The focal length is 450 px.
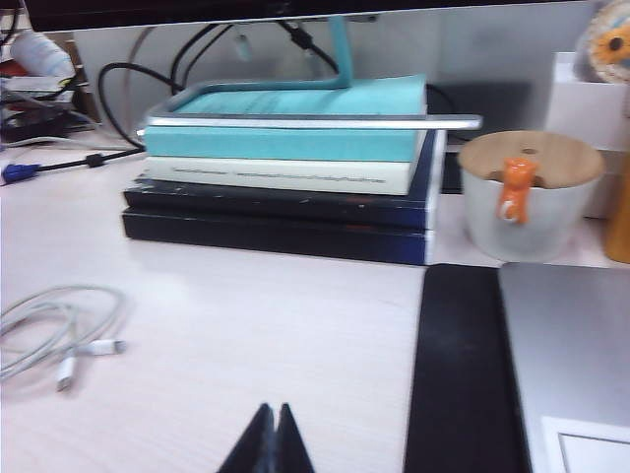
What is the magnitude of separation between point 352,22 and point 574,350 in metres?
0.444

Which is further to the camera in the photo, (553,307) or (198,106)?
(198,106)

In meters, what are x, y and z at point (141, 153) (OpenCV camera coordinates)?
(-0.257, -0.117, 0.643)

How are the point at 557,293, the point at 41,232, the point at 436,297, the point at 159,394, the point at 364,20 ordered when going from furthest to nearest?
the point at 364,20 → the point at 41,232 → the point at 436,297 → the point at 557,293 → the point at 159,394

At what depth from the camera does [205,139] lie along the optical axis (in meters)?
0.409

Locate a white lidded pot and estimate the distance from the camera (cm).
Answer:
(530, 197), 31.8 cm

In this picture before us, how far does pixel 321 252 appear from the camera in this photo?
1.279 feet

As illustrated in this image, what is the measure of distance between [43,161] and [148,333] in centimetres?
45.5

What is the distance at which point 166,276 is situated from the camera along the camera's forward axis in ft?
1.256

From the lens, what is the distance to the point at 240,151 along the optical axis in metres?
0.406

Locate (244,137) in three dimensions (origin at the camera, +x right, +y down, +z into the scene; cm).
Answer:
(-6.8, -8.7, 39.9)

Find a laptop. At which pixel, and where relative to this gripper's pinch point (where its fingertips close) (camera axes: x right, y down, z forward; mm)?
(571, 345), offset (156, 27, 168)

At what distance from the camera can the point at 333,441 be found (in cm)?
24.3

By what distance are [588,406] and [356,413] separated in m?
0.120

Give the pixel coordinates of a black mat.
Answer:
[459, 374]

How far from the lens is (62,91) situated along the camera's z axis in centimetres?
74.2

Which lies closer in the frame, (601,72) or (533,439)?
(533,439)

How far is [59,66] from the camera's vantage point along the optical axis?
2.586 ft

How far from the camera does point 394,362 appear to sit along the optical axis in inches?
11.27

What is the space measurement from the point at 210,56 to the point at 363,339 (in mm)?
449
